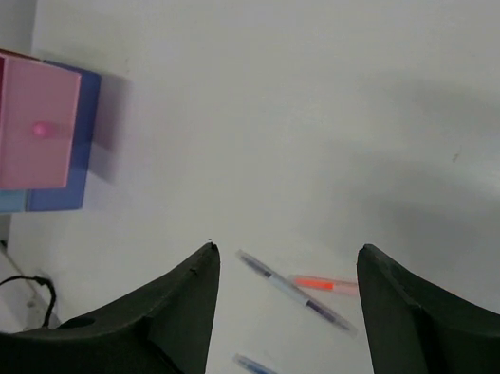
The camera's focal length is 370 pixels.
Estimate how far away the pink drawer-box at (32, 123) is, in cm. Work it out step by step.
Actual span: about 15.2 cm
Edges: (32, 58), (32, 187)
Span in the image = 187 - 58 = 129 px
Depth = focal length * actual span / span in the image = 370 * 15.2 / 129 = 43.6 cm
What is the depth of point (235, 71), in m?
0.407
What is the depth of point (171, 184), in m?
0.475
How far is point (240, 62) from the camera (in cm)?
40.3
